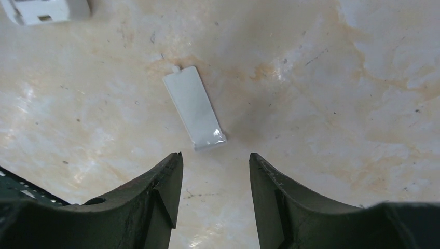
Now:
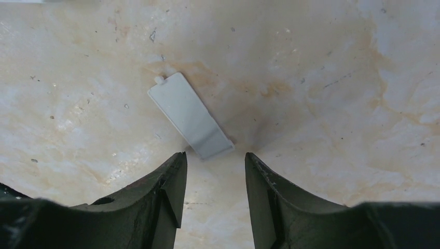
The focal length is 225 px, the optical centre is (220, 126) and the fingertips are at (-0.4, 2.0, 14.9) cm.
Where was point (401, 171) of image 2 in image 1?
[403, 142]
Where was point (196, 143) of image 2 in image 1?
[198, 133]
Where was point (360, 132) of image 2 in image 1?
[351, 104]
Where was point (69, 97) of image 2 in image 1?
[91, 100]
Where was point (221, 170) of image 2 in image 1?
[227, 158]
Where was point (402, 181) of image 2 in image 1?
[408, 153]
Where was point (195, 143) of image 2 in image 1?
[197, 134]
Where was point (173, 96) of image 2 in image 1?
[182, 84]
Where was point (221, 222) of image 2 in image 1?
[235, 214]
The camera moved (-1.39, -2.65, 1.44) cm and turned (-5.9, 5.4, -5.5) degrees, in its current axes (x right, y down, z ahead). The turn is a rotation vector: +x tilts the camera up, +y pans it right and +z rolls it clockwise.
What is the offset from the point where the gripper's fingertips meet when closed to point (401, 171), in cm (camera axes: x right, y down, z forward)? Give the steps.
Same point in image 1: (403, 142)
Lens distortion: small
Corrected for the turn = (403, 142) rotated by (5.9, -5.4, 5.5) degrees = (368, 134)
Shift in y = 134 − 171 = -37 px
Pixels from centre = 134 − 126 = 8 px
Depth = (focal length × move down − pixels from centre × move ahead) ÷ shift = (225 × (-2.65) − 8 × 1.44) ÷ (-37) = (-596.25 − 11.52) ÷ (-37) = -607.77 ÷ (-37) = 16.4 cm
Right of the camera ≈ 13.4 cm
Down from the camera ≈ 3.4 cm
Offset = (right, down, depth) − fingertips = (13.4, 3.4, 16.4) − (-0.4, 2.0, 14.9) = (13.8, 1.4, 1.5) cm
Between the fingers? no
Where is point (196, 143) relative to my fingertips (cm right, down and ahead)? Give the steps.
Same point in image 1: (198, 133)
Lens distortion: small
Corrected for the turn = (198, 133) rotated by (5.9, -5.4, 5.5) degrees = (177, 107)
Shift in y = 107 − 143 = -36 px
Pixels from centre = 107 − 126 = -19 px
Depth = (focal length × move down − pixels from centre × move ahead) ÷ shift = (225 × (-2.65) − (-19) × 1.44) ÷ (-36) = (-596.25 − (-27.36)) ÷ (-36) = -568.89 ÷ (-36) = 15.8 cm
Right of the camera = (x − centre x) × depth ÷ focal length = (196 − 220) × 15.8 ÷ 225 = -1.7 cm
Down from the camera = (y − centre y) × depth ÷ focal length = (143 − 126) × 15.8 ÷ 225 = 1.2 cm
Offset = (right, down, depth) − fingertips = (-1.7, 1.2, 15.8) − (-0.4, 2.0, 14.9) = (-1.3, -0.8, 0.9) cm
Between the fingers? maybe
